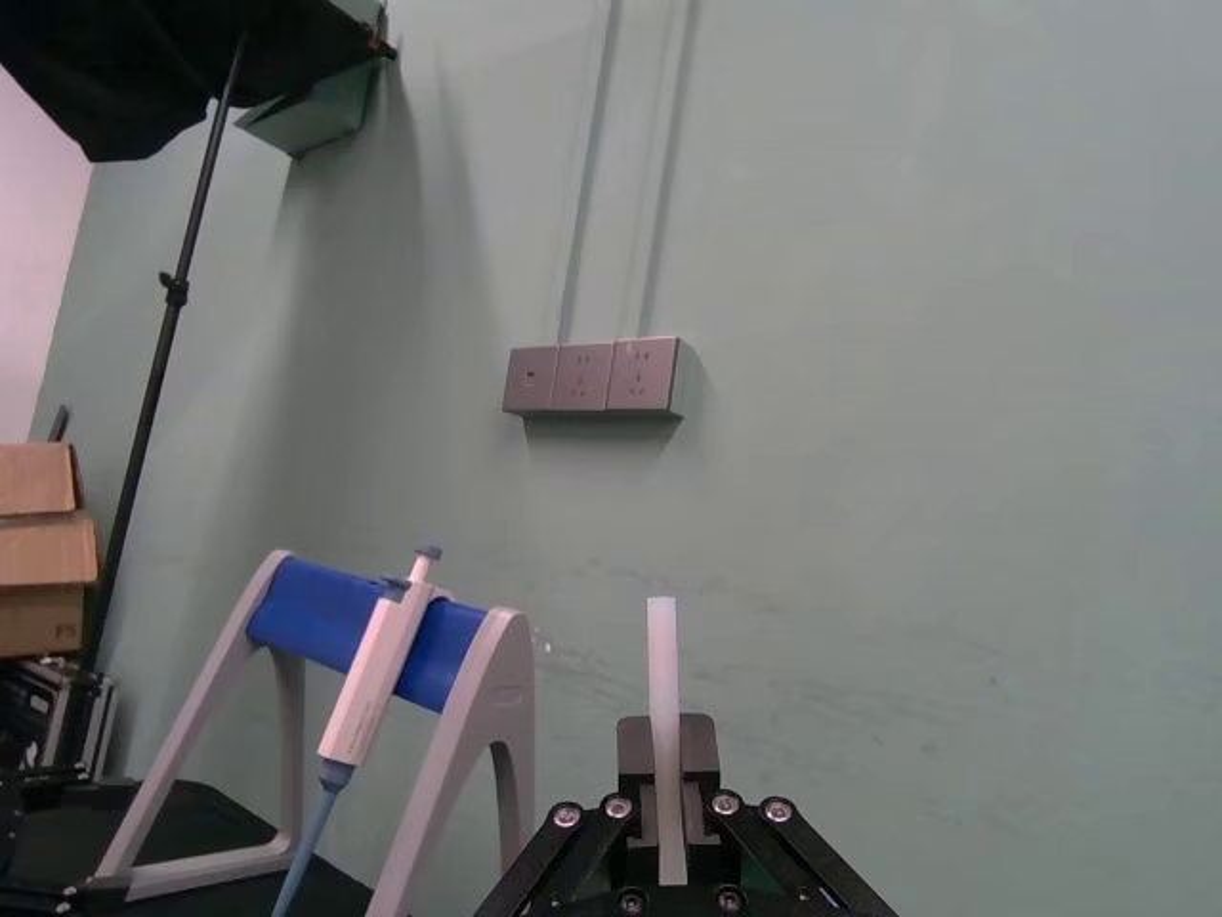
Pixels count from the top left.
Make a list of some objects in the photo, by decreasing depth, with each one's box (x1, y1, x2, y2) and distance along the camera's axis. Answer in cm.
1. cardboard box: [0, 443, 99, 657]; 157.5 cm
2. wall power socket: [502, 336, 693, 418]; 88.3 cm

